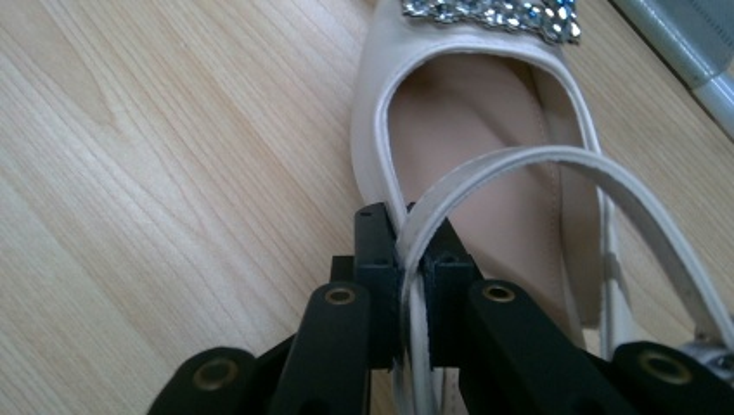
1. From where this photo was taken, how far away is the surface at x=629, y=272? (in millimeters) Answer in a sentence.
Seen from the camera, the surface at x=629, y=272 lies at a depth of 141 mm.
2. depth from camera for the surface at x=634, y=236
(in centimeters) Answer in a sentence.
In camera coordinates, the surface at x=634, y=236 has a depth of 14.3 cm.
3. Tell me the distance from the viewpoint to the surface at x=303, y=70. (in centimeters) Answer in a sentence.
The surface at x=303, y=70 is at a depth of 14.4 cm.
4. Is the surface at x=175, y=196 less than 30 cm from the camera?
Yes
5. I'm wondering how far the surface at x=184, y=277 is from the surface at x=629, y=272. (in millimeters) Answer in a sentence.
The surface at x=629, y=272 and the surface at x=184, y=277 are 164 mm apart.
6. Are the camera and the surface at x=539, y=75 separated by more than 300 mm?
No
